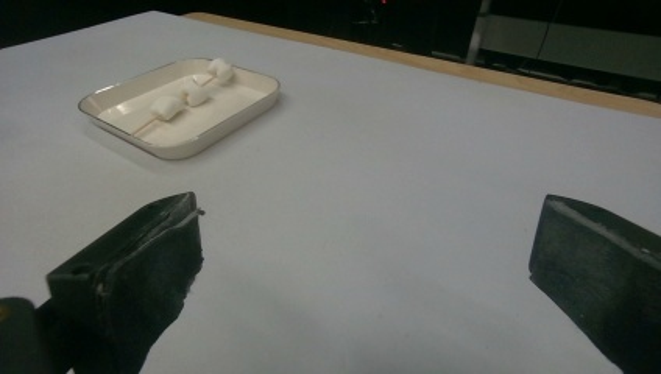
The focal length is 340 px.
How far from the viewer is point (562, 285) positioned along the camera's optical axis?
7.7cm

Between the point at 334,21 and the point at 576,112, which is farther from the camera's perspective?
the point at 334,21

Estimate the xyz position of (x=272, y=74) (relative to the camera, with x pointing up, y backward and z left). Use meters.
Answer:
(0.137, -0.410, 0.070)

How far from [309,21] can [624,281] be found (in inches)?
64.99

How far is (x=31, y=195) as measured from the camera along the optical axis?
0.246 metres

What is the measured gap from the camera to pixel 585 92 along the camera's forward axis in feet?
1.299

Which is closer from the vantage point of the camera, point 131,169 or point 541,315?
point 541,315

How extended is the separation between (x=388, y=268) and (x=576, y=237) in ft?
0.431

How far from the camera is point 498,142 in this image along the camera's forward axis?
0.970ft

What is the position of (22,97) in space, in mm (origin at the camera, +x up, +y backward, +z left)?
(97, -364, 332)

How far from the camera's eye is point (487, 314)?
0.577 ft

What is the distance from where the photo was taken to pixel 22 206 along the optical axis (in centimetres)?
23.7

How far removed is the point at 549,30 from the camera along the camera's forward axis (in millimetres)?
1354

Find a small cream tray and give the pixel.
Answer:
[226, 117]

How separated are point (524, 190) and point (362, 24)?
1724 millimetres

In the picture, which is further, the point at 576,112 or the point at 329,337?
the point at 576,112

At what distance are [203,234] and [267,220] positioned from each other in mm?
41

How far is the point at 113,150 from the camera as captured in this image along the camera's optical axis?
0.945 ft
